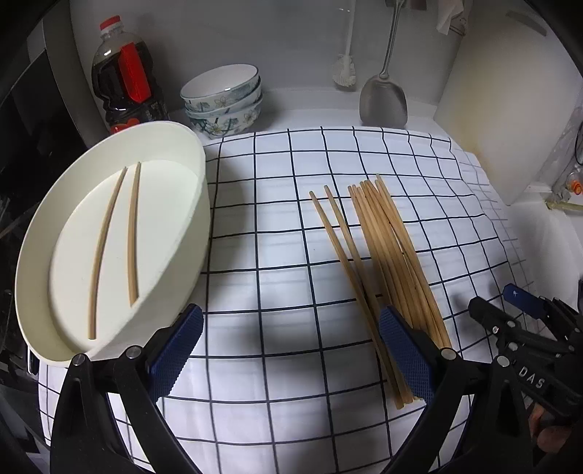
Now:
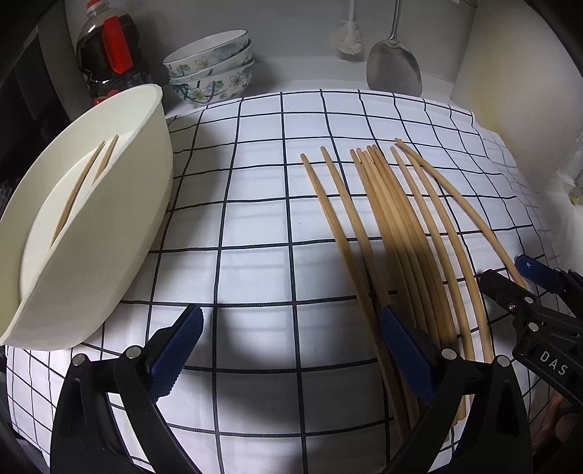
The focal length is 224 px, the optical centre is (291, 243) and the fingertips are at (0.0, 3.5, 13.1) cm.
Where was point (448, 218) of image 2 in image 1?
[422, 239]
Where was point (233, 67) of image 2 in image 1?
[247, 105]
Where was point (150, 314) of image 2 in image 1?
[207, 321]
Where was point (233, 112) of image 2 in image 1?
[248, 148]
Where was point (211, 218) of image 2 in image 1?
[246, 245]
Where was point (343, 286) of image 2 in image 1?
[346, 292]
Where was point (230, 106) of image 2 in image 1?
[245, 141]
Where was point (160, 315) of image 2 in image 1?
[215, 322]
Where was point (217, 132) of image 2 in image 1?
[237, 167]
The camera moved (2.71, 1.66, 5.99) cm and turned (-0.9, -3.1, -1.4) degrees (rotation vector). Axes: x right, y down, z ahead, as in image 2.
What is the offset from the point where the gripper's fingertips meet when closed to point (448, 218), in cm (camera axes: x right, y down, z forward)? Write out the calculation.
In image 1: (422, 239)
Lens distortion: too large to triangulate
Depth ≈ 15.2 cm
Right of the camera ≈ 13.0 cm
Down from the camera ≈ -2.1 cm
Offset = (right, down, depth) - fingertips = (13.0, -2.1, 15.2) - (0.0, 3.5, 13.1) = (13.0, -5.6, 2.1) cm
Between the fingers? no
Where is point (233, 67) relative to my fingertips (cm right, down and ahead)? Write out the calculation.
In image 1: (247, 105)
Lens distortion: too large to triangulate
Depth ≈ 19.6 cm
Right of the camera ≈ -6.9 cm
Down from the camera ≈ -20.7 cm
Offset = (right, down, depth) - fingertips = (-6.9, -20.7, 19.6) - (0.0, 3.5, 13.1) = (-6.9, -24.2, 6.5) cm
Between the fingers? no
